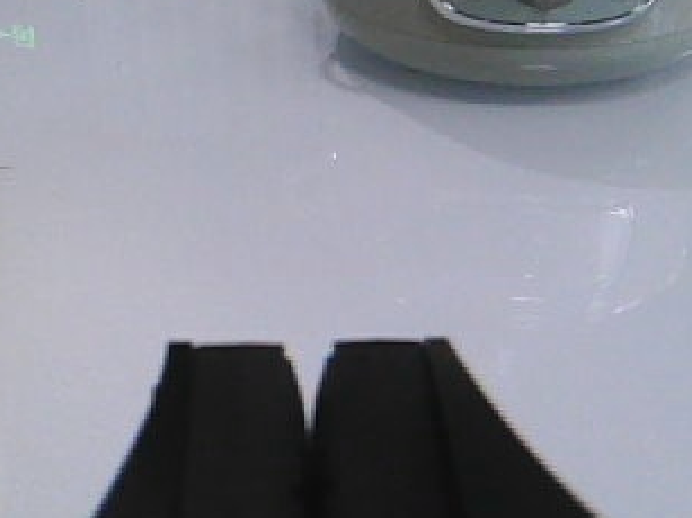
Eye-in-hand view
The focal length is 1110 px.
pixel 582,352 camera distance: 42.0 centimeters.
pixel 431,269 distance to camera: 46.8 centimeters.
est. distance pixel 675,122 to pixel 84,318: 32.8 centimeters.
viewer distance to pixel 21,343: 42.9 centimeters.
